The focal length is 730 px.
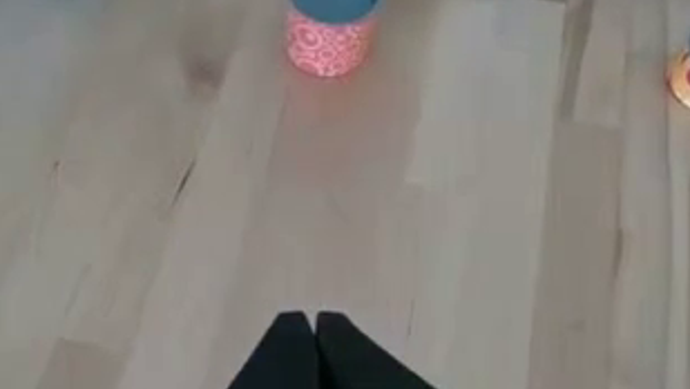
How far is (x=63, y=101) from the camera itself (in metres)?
0.501

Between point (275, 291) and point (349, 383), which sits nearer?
point (349, 383)

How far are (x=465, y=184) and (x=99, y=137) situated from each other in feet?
0.836

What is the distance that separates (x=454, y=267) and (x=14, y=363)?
282 mm

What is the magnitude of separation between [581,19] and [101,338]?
1.413 feet

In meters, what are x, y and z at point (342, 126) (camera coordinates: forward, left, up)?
(0.521, 0.004, 0.048)

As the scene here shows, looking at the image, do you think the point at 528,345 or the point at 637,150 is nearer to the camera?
the point at 528,345

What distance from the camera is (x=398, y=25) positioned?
57.0 centimetres

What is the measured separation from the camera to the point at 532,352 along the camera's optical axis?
0.460 m

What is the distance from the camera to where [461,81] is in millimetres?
552

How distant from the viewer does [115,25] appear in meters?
0.539

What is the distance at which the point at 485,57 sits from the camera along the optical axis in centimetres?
56.6

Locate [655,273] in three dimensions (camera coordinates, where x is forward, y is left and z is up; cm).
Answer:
(49.7, -19.7, -5.2)

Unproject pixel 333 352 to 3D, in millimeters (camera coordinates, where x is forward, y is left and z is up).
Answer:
(93, 2, -20)

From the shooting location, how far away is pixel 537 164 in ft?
1.726

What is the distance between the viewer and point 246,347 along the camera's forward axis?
17.15 inches

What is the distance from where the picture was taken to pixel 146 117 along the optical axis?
504 millimetres

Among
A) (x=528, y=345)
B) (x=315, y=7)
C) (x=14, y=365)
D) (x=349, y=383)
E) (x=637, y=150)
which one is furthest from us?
(x=637, y=150)

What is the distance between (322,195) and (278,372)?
16.12 inches

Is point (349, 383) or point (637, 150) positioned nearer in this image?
point (349, 383)

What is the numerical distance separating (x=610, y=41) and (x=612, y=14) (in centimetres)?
2.7

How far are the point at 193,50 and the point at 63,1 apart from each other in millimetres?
113

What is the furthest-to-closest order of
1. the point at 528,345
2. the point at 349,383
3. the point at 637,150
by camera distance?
the point at 637,150 > the point at 528,345 > the point at 349,383
